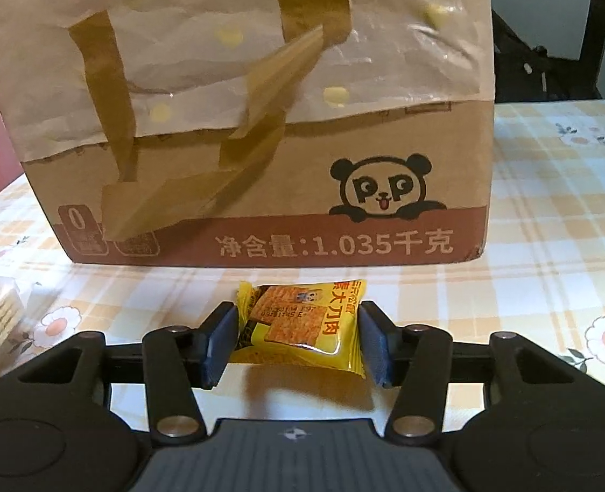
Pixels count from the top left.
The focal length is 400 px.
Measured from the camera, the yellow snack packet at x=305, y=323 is 13.0 centimeters away.
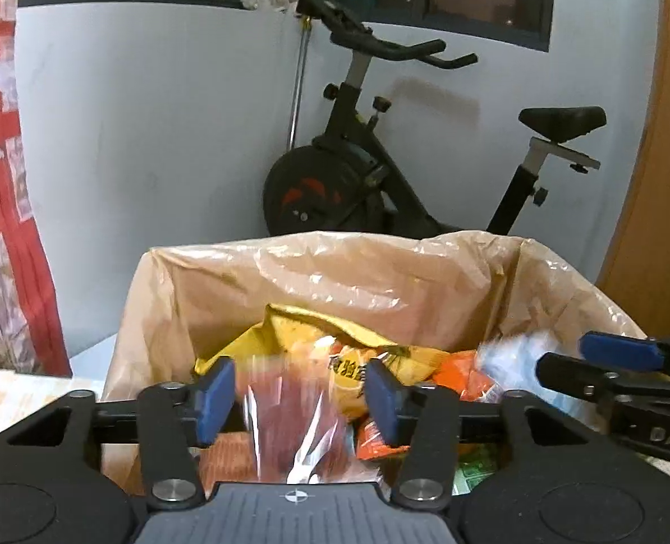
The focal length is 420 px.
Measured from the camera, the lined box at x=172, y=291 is 23.8 centimeters away.
